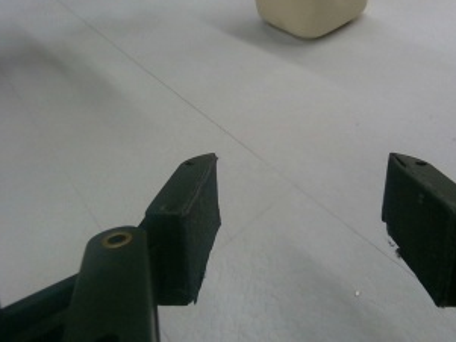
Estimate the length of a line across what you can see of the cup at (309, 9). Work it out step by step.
Actual span ≈ 9.1 cm
Opposite edges: (258, 9), (364, 9)
Span in the image = 364 - 258 = 106 px
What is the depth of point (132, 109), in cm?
24.1
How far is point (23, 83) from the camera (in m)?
0.28
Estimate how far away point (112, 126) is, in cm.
23.1
